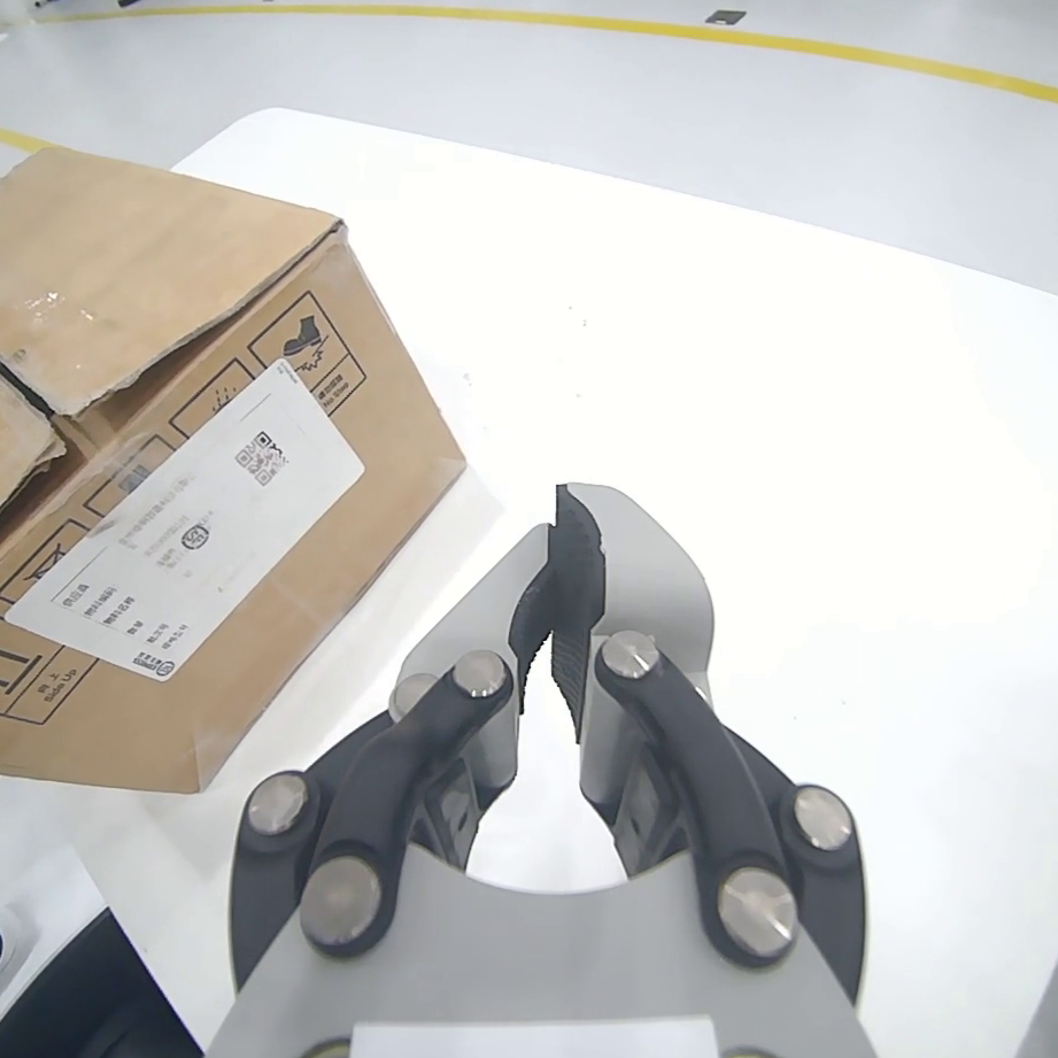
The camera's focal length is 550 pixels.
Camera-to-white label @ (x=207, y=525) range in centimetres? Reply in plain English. The estimated depth of the white label @ (x=207, y=525) from the camera is 22.7 cm.
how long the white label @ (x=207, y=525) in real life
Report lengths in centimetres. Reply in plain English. Taking its longest dimension, the white label @ (x=207, y=525) measures about 13.2 cm.
